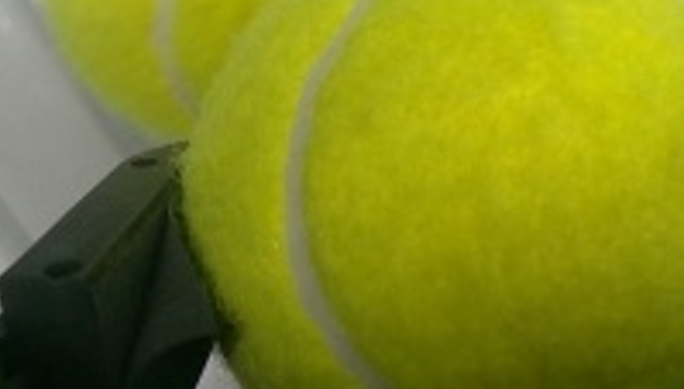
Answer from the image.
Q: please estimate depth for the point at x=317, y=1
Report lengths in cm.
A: 8.5 centimeters.
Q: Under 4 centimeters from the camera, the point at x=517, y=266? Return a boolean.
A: False
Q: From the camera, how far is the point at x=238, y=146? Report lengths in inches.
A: 3.3 inches.
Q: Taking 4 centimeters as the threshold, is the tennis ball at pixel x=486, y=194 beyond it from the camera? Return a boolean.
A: True
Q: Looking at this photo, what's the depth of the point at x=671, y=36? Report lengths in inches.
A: 2.9 inches.
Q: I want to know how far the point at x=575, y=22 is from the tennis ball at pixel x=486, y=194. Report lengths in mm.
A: 20 millimeters.
